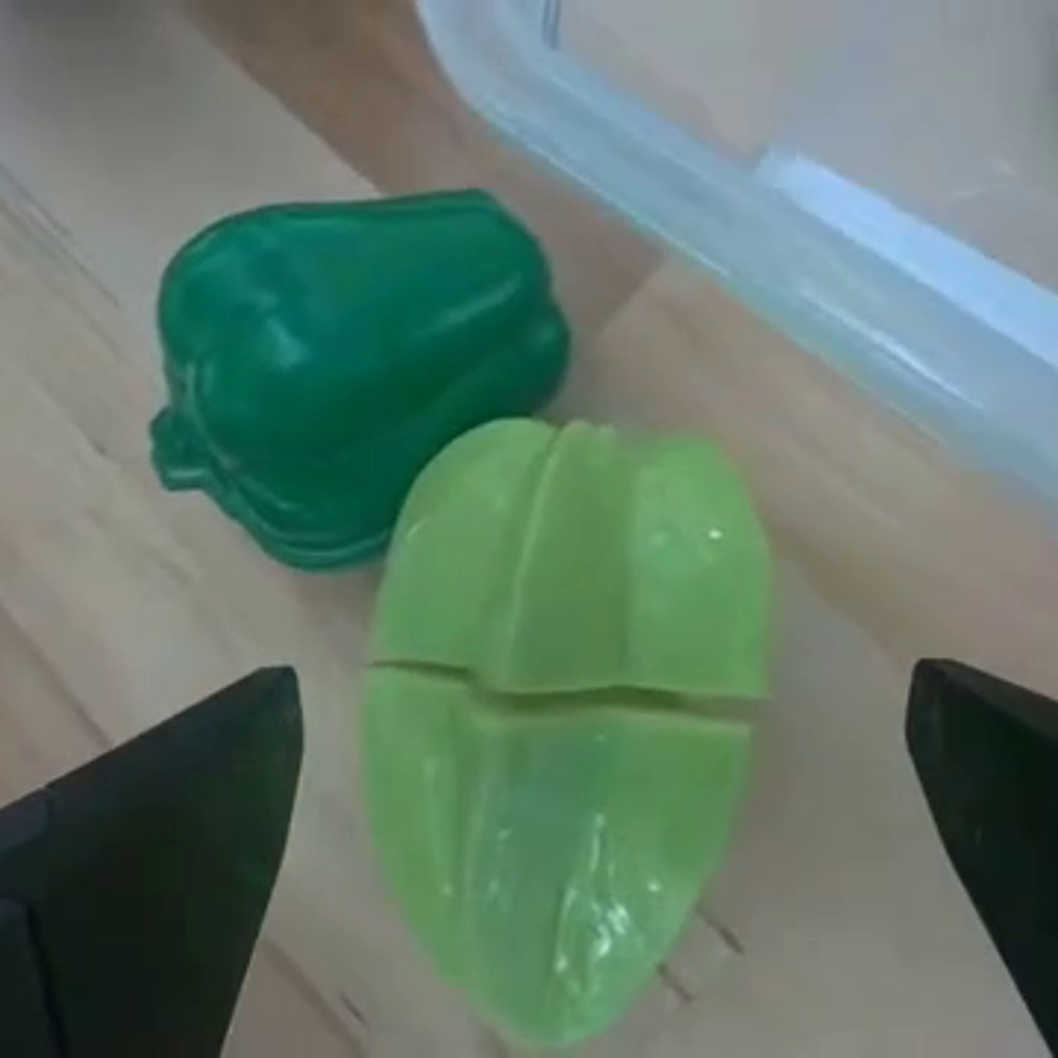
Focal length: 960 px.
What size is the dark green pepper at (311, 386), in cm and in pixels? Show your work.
Real size ≈ 5.5 cm
Edges: (169, 398), (564, 366)
Size in the image = √((564 - 169)² + (398 - 366)²) = 396 px
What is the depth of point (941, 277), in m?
0.139
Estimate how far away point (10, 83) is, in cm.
18.2
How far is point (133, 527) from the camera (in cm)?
16.4
